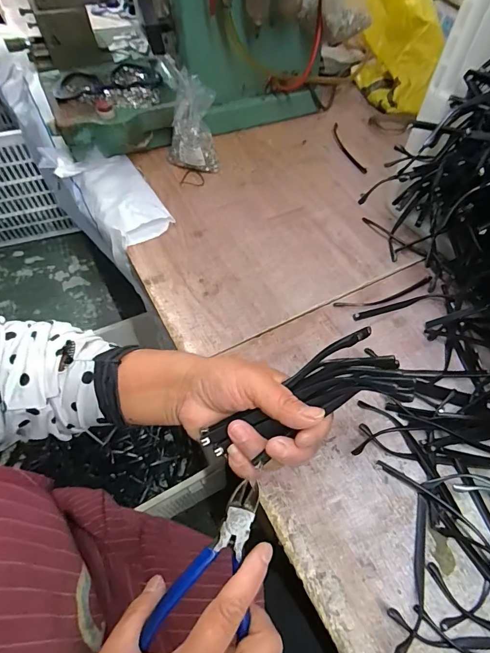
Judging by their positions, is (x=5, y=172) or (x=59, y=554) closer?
(x=59, y=554)

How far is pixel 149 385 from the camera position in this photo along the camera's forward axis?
298 millimetres

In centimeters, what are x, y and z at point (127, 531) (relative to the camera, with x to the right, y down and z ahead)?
(-11.8, 21.5, 40.1)

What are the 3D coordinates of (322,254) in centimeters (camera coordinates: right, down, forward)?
(10.7, -9.3, 51.0)

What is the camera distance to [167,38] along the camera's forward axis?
626 millimetres

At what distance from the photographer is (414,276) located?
48.8 centimetres

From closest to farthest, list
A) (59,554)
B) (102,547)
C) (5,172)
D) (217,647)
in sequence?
(217,647) → (59,554) → (102,547) → (5,172)

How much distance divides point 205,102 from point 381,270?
1.121 feet

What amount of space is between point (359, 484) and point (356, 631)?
114 mm

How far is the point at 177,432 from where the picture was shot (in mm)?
1078

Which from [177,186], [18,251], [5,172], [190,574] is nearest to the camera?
[190,574]

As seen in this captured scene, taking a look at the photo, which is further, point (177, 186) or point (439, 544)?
point (177, 186)

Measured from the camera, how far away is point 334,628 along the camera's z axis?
0.286 meters

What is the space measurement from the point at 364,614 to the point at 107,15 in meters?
1.176

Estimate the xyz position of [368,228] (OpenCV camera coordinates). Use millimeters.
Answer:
(180, -136, 540)

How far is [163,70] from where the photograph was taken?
64.1 cm

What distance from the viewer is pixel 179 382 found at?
0.950 feet

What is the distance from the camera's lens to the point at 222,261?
509mm

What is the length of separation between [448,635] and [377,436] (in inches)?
6.51

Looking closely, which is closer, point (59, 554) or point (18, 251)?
point (59, 554)

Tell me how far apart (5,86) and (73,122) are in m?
0.417

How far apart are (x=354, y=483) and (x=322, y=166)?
19.44 inches

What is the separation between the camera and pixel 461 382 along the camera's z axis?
0.405 meters
